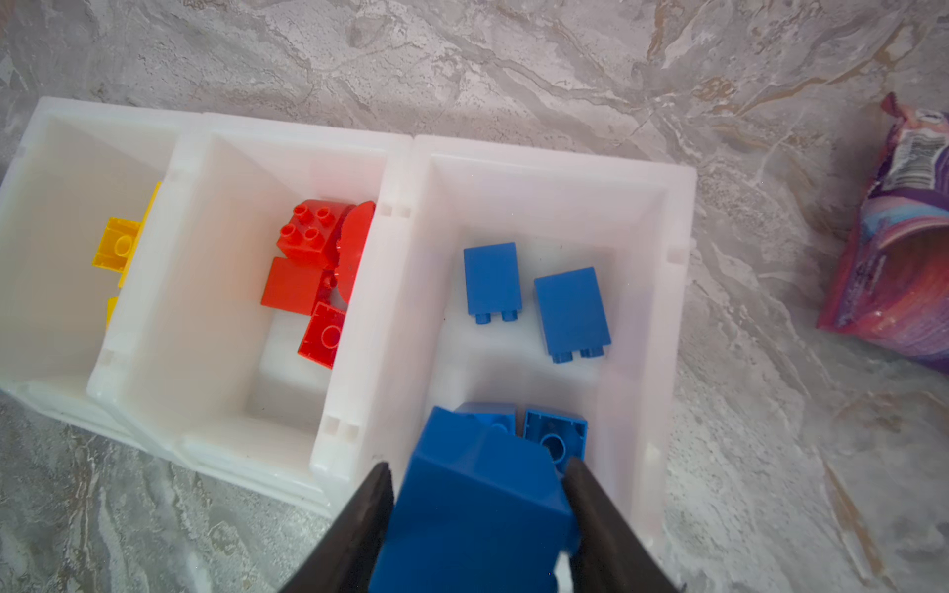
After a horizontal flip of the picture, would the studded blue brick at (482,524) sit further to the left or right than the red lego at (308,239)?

Left.

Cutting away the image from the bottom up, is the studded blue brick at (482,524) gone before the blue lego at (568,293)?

Yes.

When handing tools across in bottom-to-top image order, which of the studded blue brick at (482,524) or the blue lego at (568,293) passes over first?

The studded blue brick.

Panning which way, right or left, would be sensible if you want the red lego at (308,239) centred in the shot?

Left.

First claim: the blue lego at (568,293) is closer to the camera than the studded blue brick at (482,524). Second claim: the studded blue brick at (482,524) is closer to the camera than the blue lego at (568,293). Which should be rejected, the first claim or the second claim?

The first claim.

